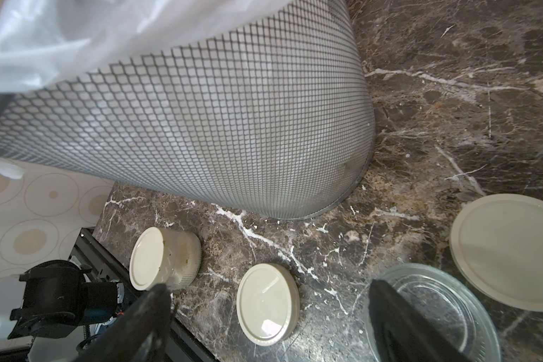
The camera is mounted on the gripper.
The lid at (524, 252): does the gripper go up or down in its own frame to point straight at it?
down
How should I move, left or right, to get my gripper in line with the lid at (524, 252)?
right
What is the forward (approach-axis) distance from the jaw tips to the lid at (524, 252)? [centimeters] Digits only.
7.0
